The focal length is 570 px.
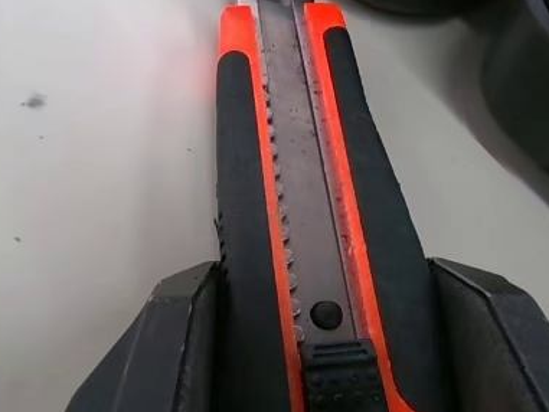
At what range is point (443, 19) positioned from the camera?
5.84 inches

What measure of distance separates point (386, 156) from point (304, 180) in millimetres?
17

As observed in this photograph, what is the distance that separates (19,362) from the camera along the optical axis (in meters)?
0.090

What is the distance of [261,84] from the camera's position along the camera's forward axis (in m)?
0.123

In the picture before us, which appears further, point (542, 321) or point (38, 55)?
point (38, 55)

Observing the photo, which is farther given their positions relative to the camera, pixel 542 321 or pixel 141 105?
pixel 141 105

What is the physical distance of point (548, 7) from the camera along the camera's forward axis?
4.89 inches

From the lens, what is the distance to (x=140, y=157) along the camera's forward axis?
0.112 metres

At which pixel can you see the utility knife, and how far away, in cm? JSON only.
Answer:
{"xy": [314, 267], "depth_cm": 9.5}

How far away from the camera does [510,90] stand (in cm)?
12.0

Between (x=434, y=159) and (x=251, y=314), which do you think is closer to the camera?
(x=251, y=314)

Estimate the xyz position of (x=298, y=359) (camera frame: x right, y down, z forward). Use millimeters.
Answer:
(4, 23, 85)

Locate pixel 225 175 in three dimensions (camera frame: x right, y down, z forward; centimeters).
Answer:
(-0.9, -0.6, 10.8)

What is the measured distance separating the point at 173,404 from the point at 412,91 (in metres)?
0.096

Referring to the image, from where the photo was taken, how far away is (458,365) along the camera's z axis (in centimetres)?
8.2

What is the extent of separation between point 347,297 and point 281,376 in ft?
0.057

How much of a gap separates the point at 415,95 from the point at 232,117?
0.044 m

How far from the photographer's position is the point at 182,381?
2.54 inches
